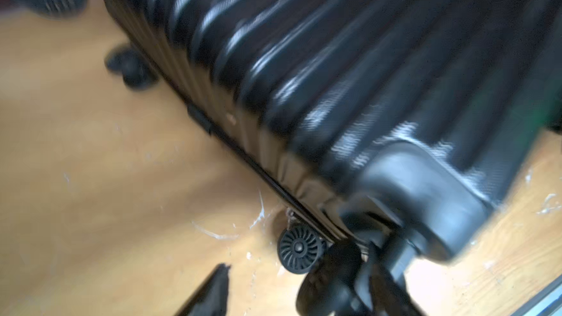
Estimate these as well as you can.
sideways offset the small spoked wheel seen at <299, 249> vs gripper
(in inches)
Right by 0.5 inches
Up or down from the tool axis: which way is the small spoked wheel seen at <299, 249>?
Down
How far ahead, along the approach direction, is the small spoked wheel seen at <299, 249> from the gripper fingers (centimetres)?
12.6 centimetres
